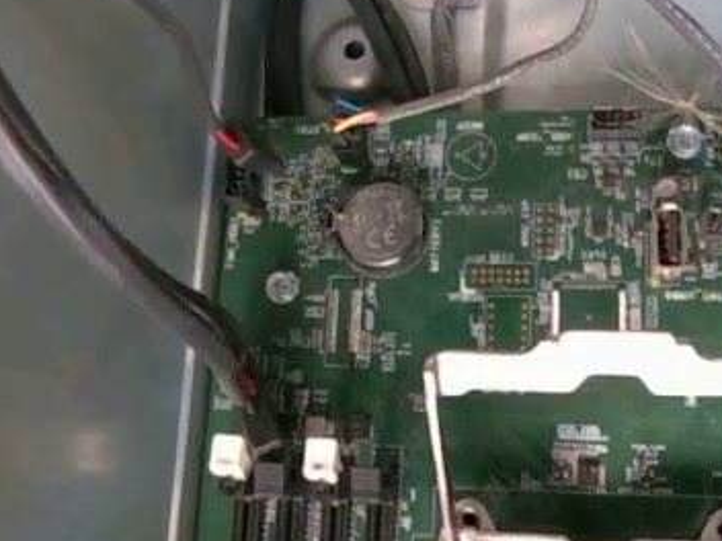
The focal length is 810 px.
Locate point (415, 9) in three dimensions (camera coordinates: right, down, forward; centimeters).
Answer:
(1.6, -7.2, 22.7)

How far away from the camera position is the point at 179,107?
7.49 inches

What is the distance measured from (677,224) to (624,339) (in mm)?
56

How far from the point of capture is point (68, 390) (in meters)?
0.148

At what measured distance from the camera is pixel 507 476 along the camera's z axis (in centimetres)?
17.6

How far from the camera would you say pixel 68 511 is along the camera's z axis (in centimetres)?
14.8

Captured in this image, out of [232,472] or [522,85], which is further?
[522,85]

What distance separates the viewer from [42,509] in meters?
0.140

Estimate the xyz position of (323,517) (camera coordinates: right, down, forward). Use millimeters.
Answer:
(-8, 54, 178)

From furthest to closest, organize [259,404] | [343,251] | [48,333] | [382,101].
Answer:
[382,101], [343,251], [259,404], [48,333]

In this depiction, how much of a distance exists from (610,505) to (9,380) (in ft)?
0.392

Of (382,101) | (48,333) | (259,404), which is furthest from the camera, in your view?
(382,101)

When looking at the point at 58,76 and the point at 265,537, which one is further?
the point at 265,537

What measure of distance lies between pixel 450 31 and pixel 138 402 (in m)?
0.126

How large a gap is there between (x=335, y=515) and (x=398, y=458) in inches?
0.74

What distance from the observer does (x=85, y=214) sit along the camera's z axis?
12.2 cm

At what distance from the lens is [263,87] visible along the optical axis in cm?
23.1

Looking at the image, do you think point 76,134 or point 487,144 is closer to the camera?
point 76,134

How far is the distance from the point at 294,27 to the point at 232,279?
0.078 metres

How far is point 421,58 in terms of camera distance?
22.4 centimetres

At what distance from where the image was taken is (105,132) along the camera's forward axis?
0.162 m

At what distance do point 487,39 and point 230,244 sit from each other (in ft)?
0.288

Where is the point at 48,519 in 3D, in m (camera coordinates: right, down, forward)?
(-0.053, 0.042, 0.142)
